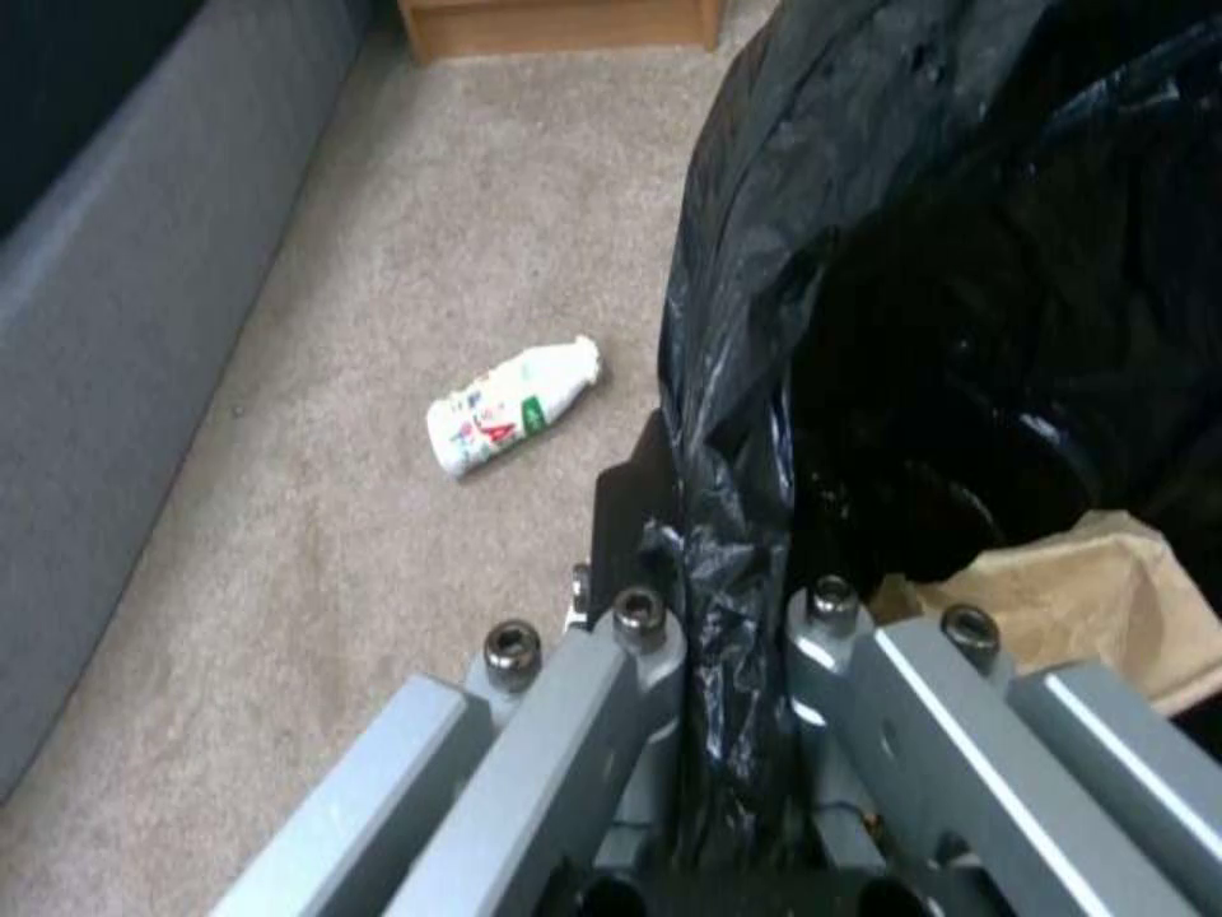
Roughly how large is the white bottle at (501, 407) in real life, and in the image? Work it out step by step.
Real size ≈ 14.5 cm
Edge pixels: (433, 446), (597, 354)
Size in the image = √((597 - 433)² + (446 - 354)²) = 188 px
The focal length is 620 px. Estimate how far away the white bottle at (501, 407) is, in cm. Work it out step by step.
Depth = focal length · real size / size in the image = 620 · 14.5 / 188 = 47.8 cm
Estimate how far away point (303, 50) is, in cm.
72.5
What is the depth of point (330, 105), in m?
0.795
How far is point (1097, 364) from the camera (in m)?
0.229
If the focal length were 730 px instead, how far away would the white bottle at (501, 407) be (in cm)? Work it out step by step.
Depth = focal length · real size / size in the image = 730 · 14.5 / 188 = 56.3 cm
